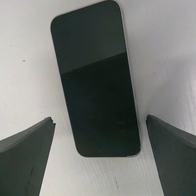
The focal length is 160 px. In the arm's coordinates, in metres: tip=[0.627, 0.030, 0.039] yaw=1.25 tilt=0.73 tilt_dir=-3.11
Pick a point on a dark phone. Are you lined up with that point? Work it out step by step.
Dark phone: at (95, 82)
Spot straight below the gripper: (103, 115)
Error right in the picture ≈ -0.008 m
Error up in the picture ≈ 0.033 m
Picture right, in the arm's axes = (cos(yaw), sin(yaw)) = (cos(1.25), sin(1.25)) = (0.315, 0.949)
Picture up, in the arm's axes = (-sin(yaw), cos(yaw)) = (-0.949, 0.315)
Move = error right * picture right + error up * picture up = -0.008 * (0.315, 0.949) + 0.033 * (-0.949, 0.315) = (-0.034, 0.003) m
Goal = tip + move = (0.627, 0.030) + (-0.034, 0.003) = (0.593, 0.033) m
Length of the move = sqrt((-0.034)^2 + 0.003^2) = 0.034 m
Lined up (within 0.02 m)? 0.034 >= 0.02, so no
